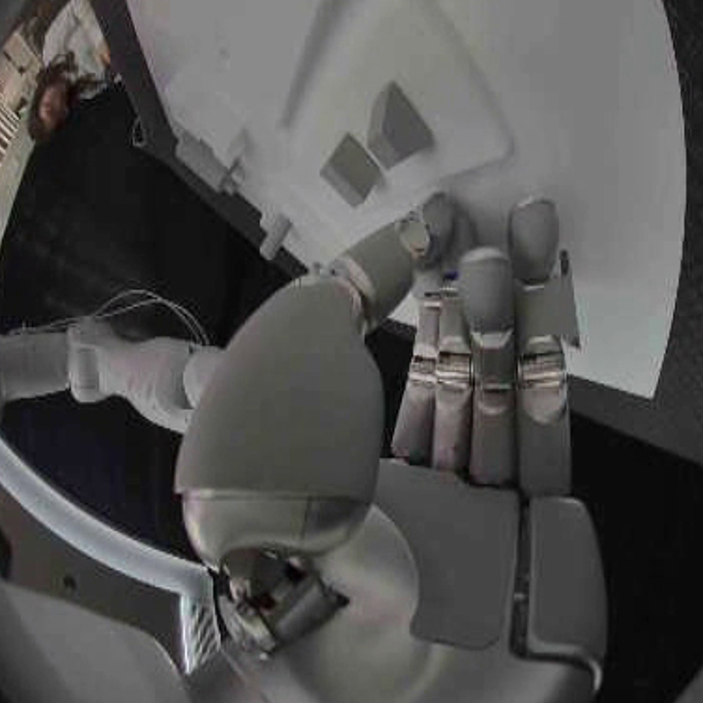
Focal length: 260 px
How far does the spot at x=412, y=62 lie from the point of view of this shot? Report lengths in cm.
about 5.4 cm
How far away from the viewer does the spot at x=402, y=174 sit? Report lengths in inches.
about 3.9 in
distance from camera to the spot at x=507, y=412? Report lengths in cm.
about 7.4 cm
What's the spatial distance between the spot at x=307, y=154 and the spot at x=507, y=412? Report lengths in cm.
about 14.8 cm
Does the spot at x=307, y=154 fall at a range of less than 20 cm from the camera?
yes
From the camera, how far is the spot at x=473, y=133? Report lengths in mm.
about 62 mm
